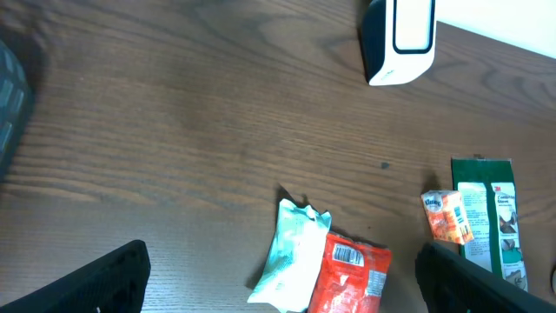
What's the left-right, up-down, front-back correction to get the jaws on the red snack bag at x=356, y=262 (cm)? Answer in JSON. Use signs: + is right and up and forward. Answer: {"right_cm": 9.9, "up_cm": -21.1, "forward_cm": 19.7}
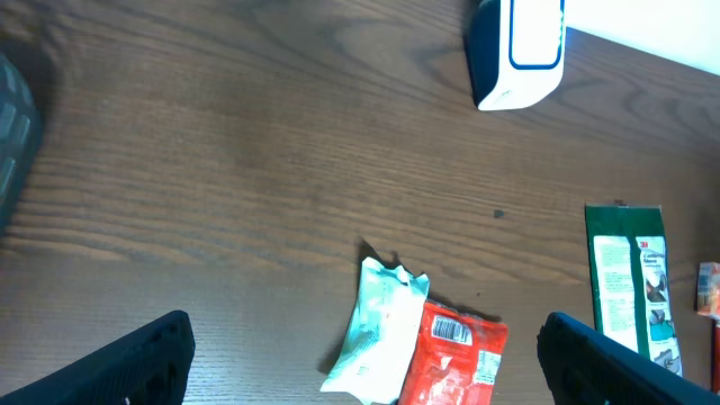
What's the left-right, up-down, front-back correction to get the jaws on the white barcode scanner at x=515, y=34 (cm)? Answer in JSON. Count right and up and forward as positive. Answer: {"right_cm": 15.9, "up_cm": 6.3, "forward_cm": 34.6}
